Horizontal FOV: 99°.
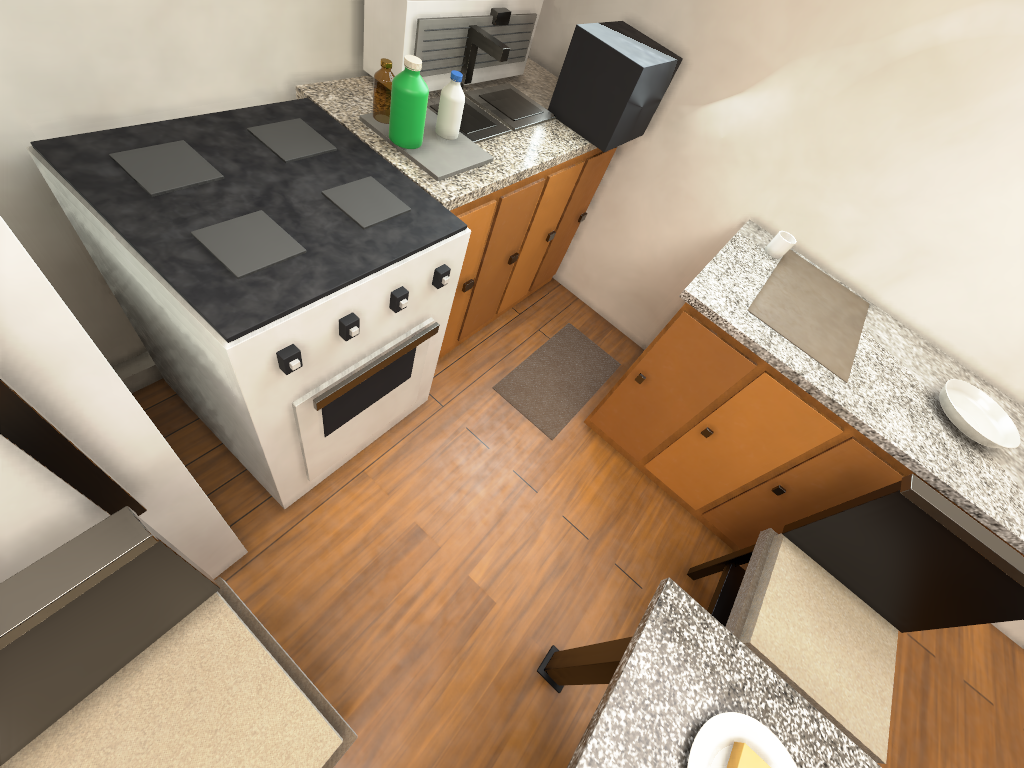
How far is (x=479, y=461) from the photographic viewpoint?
186.6 centimetres

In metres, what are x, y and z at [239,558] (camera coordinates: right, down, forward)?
(-0.884, 0.566, 1.420)

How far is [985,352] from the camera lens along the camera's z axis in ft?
5.375

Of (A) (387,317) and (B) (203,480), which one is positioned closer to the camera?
(A) (387,317)

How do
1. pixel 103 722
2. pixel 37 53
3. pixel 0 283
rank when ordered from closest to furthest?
pixel 0 283 → pixel 103 722 → pixel 37 53

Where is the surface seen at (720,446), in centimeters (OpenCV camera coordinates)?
(81.0, 24.3, 170.0)

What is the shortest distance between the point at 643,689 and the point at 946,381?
64.31 inches

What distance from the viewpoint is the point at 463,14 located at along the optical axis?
143.6 cm

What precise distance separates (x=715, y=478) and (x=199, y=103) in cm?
215.7

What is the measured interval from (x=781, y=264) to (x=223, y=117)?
1929mm

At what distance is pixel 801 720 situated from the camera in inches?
35.71

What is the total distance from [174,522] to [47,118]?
98.1 centimetres

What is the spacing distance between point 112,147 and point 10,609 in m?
0.996

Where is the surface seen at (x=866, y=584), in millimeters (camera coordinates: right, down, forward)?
(1096, 620, 1352)

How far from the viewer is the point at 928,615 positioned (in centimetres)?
127.9

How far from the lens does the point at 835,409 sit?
1344 mm

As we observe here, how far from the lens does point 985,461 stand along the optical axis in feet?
4.535

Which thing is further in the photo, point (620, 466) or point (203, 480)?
point (620, 466)

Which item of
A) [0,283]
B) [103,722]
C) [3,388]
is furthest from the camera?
[103,722]

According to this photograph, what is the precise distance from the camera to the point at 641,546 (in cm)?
186.4

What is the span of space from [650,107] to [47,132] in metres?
1.897

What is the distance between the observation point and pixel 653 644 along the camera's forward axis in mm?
906

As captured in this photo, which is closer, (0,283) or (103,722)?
(0,283)
